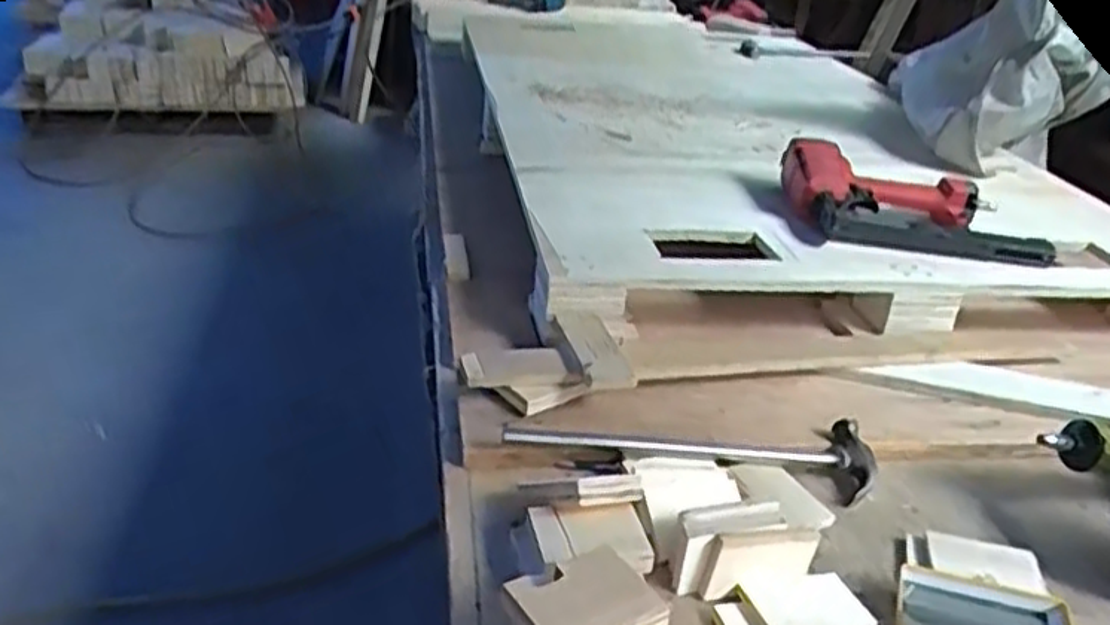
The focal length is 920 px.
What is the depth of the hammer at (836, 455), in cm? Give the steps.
Edge pixels: (502, 441), (864, 441)
Physical size across the view ≈ 35.6 cm
Size in pixels = 864 − 502 = 362 px
Distance = focal length × physical size / size in pixels = 920 × 35.6 / 362 = 90.5 cm
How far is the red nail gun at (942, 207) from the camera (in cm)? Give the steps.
Edge pixels: (781, 177), (1056, 254)
Physical size across the view ≈ 38.3 cm
Size in pixels = √((1056 − 781)² + (254 − 177)²) = 286 px
Distance = focal length × physical size / size in pixels = 920 × 38.3 / 286 = 123.2 cm
